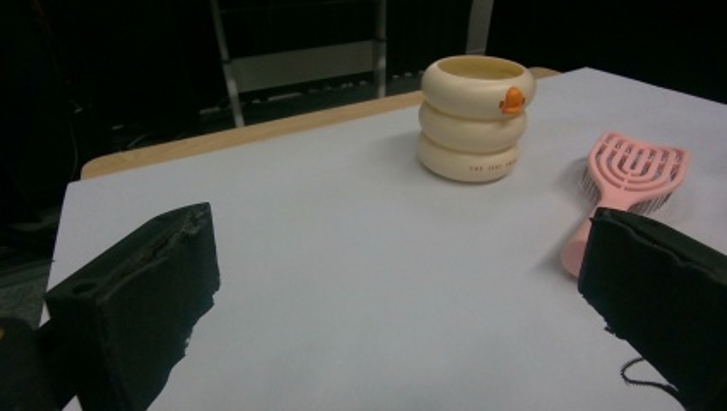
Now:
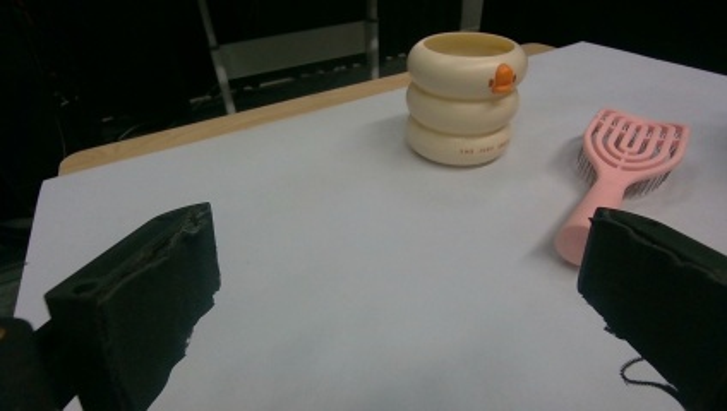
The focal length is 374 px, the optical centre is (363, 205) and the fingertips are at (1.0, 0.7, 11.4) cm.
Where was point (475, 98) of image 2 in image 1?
[486, 118]
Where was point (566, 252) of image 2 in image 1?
[571, 265]
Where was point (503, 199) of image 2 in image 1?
[510, 215]
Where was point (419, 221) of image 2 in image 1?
[429, 233]
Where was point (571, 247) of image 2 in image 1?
[576, 260]
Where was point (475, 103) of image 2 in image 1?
[486, 123]
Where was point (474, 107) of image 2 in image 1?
[484, 126]
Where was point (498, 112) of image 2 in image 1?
[506, 132]
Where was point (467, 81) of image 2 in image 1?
[478, 102]
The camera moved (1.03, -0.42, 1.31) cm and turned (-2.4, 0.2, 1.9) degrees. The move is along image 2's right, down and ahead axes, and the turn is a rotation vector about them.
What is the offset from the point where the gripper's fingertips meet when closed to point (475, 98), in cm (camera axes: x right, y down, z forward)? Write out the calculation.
In image 1: (486, 118)
Lens distortion: small
Without the rotation = (486, 118) rotated by (2.4, -0.2, -1.9) degrees = (483, 97)
Shift in x = 483 - 475 = 8 px, too small to triangulate
Depth by eye ≈ 30.4 cm
Right of the camera = (x - centre x) * depth / focal length = (475 - 363) * 30.4 / 374 = 9.1 cm
Down from the camera = (y - centre y) * depth / focal length = (98 - 205) * 30.4 / 374 = -8.7 cm
From the fingertips = (right, down, depth) - fingertips = (9.1, -8.7, 30.4) - (1.0, 0.7, 11.4) = (8.1, -9.4, 19.0) cm
Between the fingers? no
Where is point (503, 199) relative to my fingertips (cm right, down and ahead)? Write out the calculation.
In image 1: (510, 215)
Lens distortion: small
Without the rotation = (510, 215) rotated by (2.4, -0.2, -1.9) degrees = (508, 194)
Shift in x = 508 - 503 = 5 px, too small to triangulate
Depth by eye ≈ 30.9 cm
Right of the camera = (x - centre x) * depth / focal length = (503 - 363) * 30.9 / 374 = 11.6 cm
Down from the camera = (y - centre y) * depth / focal length = (199 - 205) * 30.9 / 374 = -0.5 cm
From the fingertips = (right, down, depth) - fingertips = (11.6, -0.5, 30.9) - (1.0, 0.7, 11.4) = (10.6, -1.2, 19.5) cm
Between the fingers? no
